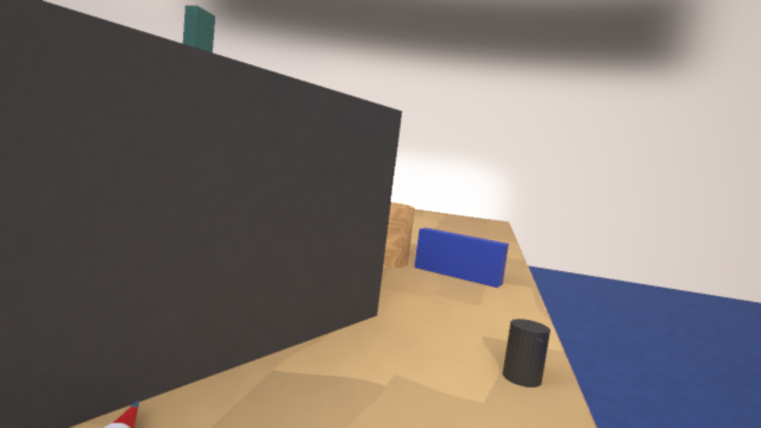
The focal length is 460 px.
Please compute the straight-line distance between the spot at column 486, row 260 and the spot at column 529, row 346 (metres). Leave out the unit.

0.225

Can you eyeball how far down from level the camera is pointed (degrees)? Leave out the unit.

6

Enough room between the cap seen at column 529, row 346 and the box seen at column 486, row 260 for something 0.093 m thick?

yes

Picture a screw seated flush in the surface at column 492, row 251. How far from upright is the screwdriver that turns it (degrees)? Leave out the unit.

90

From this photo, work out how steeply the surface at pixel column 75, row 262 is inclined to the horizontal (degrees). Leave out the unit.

90

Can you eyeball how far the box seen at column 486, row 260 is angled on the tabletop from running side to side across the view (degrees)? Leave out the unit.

31

